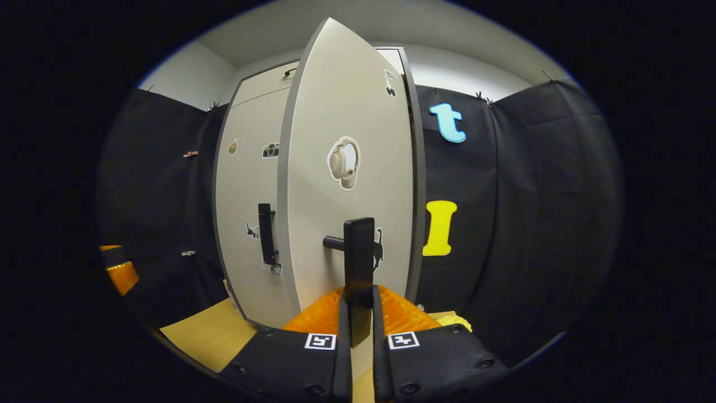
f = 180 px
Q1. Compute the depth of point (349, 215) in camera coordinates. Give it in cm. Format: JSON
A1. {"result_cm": 16.8}

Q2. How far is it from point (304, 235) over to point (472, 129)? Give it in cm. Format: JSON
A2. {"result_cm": 107.5}

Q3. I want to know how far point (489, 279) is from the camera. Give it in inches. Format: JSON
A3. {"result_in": 29.7}

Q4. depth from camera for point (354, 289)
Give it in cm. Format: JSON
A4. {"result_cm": 11.4}

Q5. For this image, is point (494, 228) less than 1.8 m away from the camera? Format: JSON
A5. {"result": true}

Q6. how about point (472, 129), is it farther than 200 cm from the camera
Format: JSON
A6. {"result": false}

